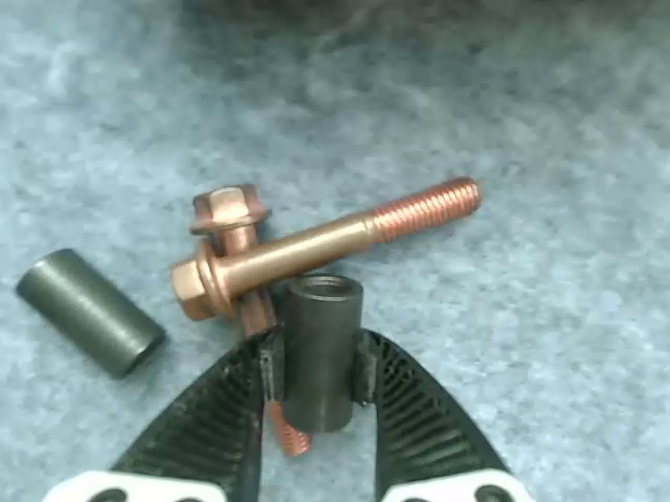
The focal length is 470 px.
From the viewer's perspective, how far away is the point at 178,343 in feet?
0.439

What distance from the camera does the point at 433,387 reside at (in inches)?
3.90

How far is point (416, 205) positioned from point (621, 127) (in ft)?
0.177

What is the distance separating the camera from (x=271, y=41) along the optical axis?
0.119 metres

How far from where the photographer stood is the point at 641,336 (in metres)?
0.123

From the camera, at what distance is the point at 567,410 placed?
12.8cm

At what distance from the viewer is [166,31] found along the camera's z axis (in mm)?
120

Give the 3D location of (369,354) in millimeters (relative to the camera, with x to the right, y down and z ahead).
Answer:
(5, 24, 112)

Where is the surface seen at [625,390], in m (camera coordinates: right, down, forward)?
(0.074, 0.037, 0.125)

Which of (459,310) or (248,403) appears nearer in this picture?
(248,403)

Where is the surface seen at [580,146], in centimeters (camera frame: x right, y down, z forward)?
(5.7, -2.6, 11.7)

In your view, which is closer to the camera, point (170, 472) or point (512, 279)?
point (170, 472)

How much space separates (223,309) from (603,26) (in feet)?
0.369

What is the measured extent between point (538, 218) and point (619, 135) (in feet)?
0.089

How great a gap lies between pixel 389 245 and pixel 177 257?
0.191 feet

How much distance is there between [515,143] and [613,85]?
0.026 meters

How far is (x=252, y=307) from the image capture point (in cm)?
12.3

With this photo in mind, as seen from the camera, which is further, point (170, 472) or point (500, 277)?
point (500, 277)

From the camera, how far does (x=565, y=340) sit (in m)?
0.124

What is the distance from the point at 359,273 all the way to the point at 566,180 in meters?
0.057

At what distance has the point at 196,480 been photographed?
76 mm
